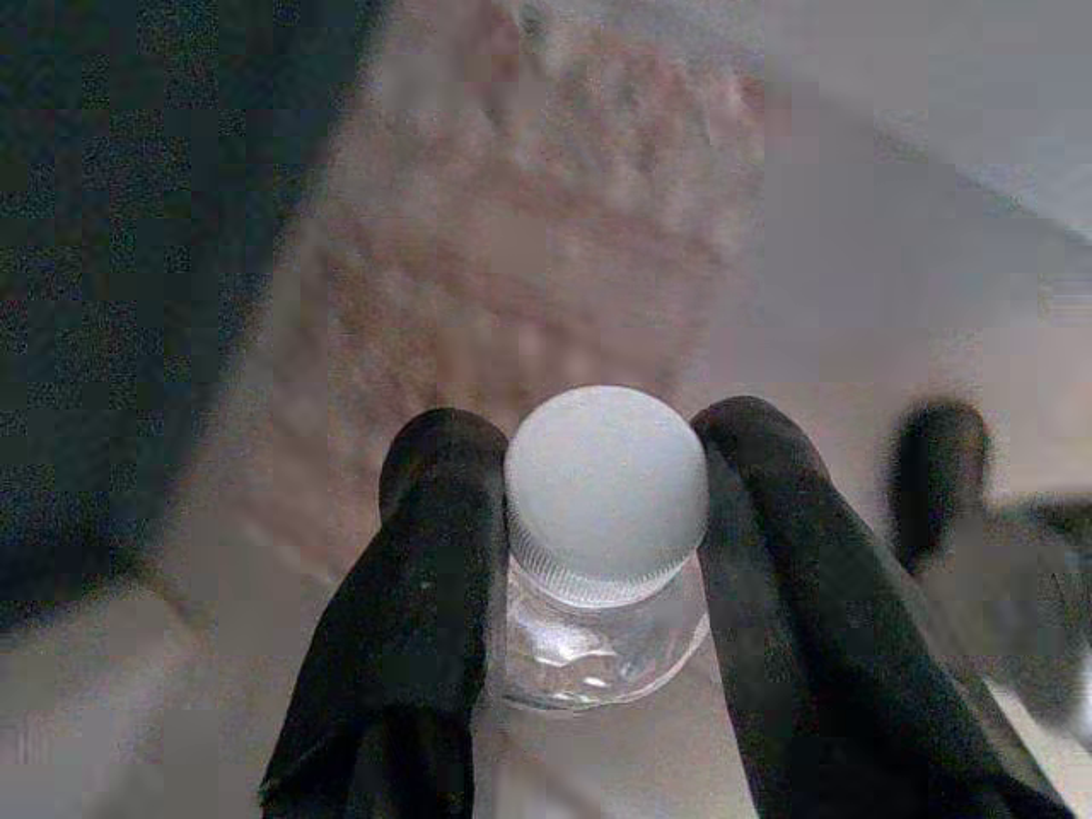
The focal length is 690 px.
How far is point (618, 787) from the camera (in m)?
0.71
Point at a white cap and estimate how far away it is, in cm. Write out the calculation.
Pixel: (604, 464)
Edges: (606, 386), (606, 606)
Apparent span = 606 - 386 = 220 px
True span ~ 3.0 cm
Depth = focal length * true span / apparent span = 690 * 3.0 / 220 = 9.4 cm
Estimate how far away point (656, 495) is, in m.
0.09
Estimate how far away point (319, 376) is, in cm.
76.1
